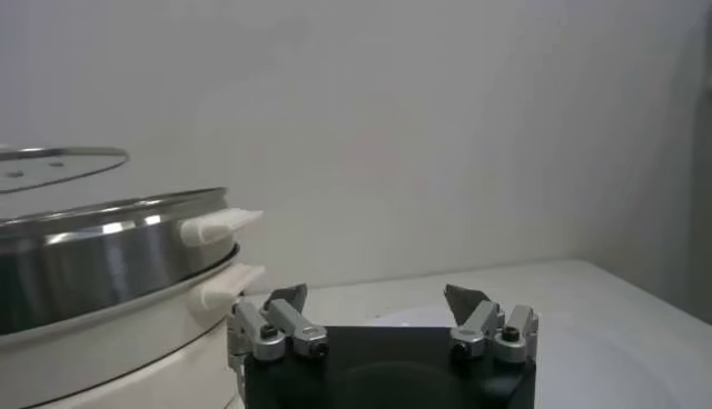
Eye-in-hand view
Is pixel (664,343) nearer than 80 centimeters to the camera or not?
Yes.
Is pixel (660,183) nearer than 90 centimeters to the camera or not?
Yes.
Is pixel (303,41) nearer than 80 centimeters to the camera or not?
Yes.
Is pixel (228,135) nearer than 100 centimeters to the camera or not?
Yes.
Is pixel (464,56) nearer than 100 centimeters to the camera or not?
Yes.
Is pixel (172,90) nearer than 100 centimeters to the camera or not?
Yes.
